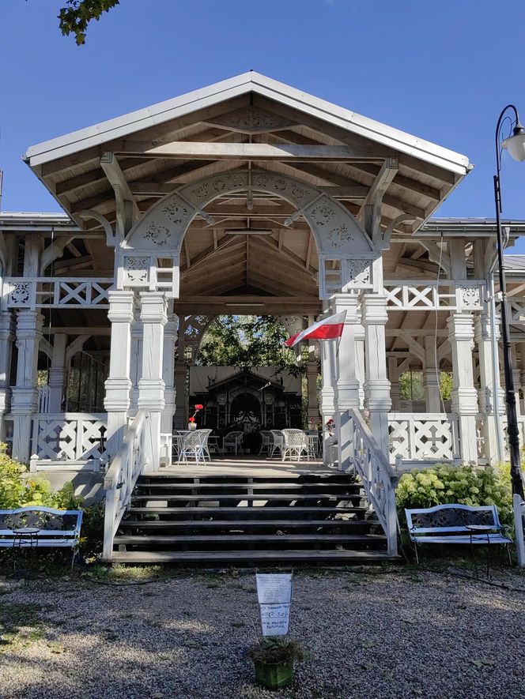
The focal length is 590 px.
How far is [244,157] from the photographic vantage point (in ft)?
26.4

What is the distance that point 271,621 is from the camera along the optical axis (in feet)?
11.9

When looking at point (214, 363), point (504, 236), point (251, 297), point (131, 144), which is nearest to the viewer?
point (131, 144)

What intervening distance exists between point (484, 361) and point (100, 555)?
695 centimetres

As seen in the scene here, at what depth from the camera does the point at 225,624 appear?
4.59m

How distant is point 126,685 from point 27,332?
7267mm

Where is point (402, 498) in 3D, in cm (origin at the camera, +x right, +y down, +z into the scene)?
(176, 188, 738)

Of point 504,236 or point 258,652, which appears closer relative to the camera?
point 258,652

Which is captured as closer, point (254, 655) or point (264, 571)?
point (254, 655)

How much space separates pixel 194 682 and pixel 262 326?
25185 millimetres

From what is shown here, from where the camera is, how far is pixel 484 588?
5801mm

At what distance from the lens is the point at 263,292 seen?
16.8 meters

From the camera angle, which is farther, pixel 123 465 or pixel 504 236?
pixel 504 236

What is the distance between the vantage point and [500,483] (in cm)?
777

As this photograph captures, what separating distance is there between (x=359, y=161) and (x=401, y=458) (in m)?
4.47

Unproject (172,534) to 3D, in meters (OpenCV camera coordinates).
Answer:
(-1.11, 2.29, 7.26)

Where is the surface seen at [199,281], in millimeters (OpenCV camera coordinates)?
(-1649, -1784, 15391)

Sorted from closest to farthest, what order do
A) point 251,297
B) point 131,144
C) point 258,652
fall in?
point 258,652 < point 131,144 < point 251,297

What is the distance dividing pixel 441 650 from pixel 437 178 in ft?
20.5

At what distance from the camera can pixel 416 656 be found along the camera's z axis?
12.9ft

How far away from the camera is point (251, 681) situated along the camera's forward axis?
3.53 metres

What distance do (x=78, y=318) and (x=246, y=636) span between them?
1179cm

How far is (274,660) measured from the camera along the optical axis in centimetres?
342
